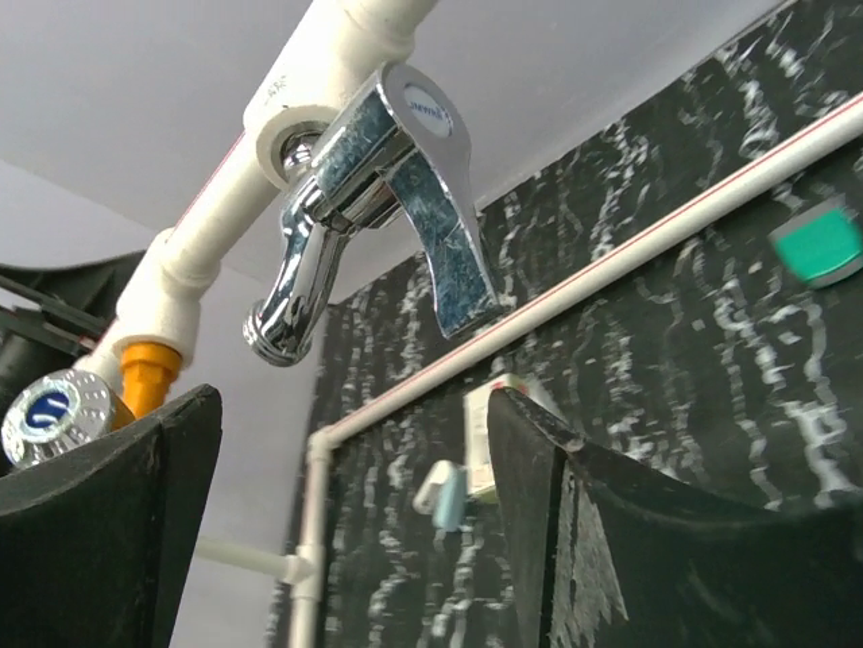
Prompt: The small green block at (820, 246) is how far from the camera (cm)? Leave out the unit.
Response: 39.9

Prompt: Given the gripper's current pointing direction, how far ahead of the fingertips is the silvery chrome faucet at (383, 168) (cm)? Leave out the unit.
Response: 3.0

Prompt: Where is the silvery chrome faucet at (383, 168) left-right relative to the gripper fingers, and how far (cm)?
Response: right 0.8

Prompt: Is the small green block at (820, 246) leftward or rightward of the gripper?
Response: right

